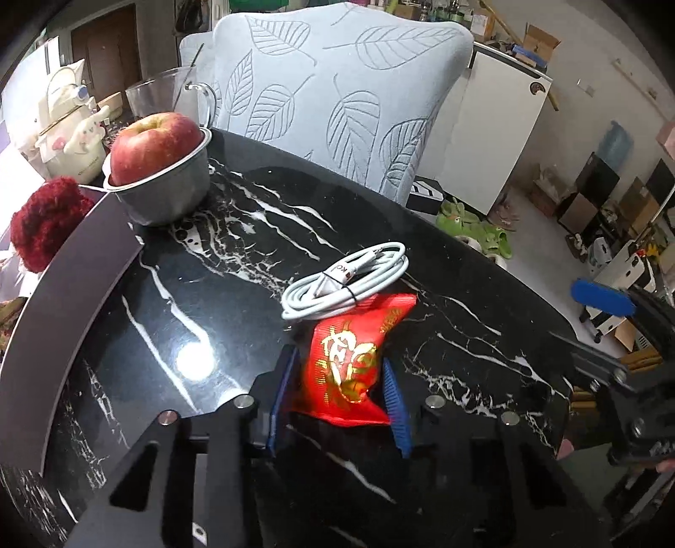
Q: So how far away from us is the red satin pouch at (350, 337) in this picture, in inches? Leave out the unit.
A: 3.9
Q: What is the distance between the camera and the black marble table at (211, 295), in inches? Leave out the unit.
A: 5.7
Q: Can you tell me which is farther away, the metal bowl at (169, 194) or the spot at pixel (453, 388)?
A: metal bowl at (169, 194)
Q: When you look at this picture and think about how far things are from the camera, which would you say is nearer, the apple at (156, 148) or the spot at pixel (487, 138)?
A: apple at (156, 148)
